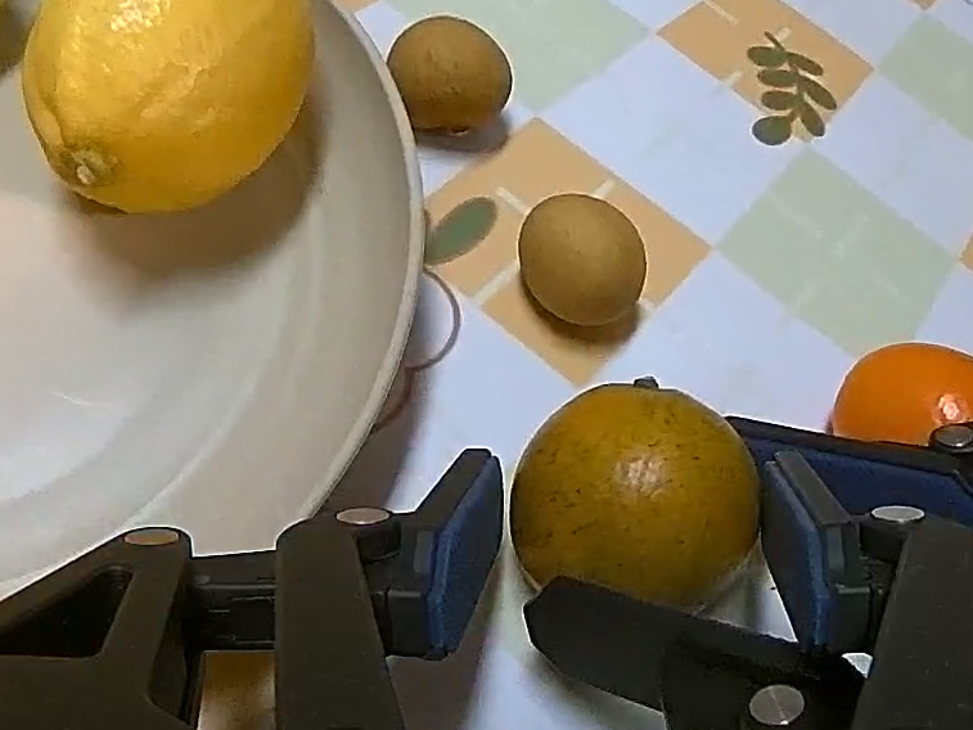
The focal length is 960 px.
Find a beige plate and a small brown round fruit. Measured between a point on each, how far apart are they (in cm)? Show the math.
Beige plate: pixel (67, 378), depth ≈ 15.3 cm
Small brown round fruit: pixel (581, 251), depth ≈ 19.3 cm
Offset across the image ≈ 9.6 cm
Depth offset = 19.3 − 15.3 = 4.0 cm
Total distance = √(offset across the image² + depth offset²) = √(9.6² + 4.0²) = 10.4 cm
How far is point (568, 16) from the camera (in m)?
0.27
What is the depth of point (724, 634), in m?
0.12
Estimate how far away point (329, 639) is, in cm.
7.6
